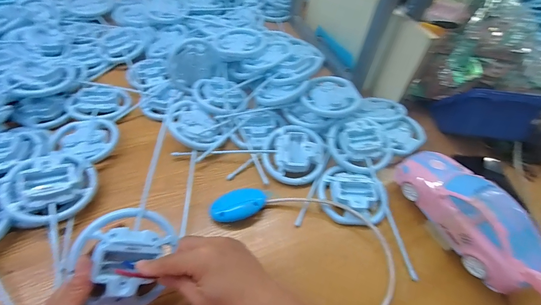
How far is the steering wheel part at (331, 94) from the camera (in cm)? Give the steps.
Edge pixels: (300, 98), (361, 97)
True size ≈ 11.0 cm
Apparent size = √((361 - 300)² + (98 - 97)²) = 61 px
Focal length ≈ 260 px
Distance from the camera = focal length × true size / apparent size = 260 × 11.0 / 61 = 46.9 cm
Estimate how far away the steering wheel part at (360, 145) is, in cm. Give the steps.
Edge pixels: (327, 145), (391, 145)
True size ≈ 10.5 cm
Apparent size = 391 - 327 = 64 px
Distance from the camera = focal length × true size / apparent size = 260 × 10.5 / 64 = 42.7 cm
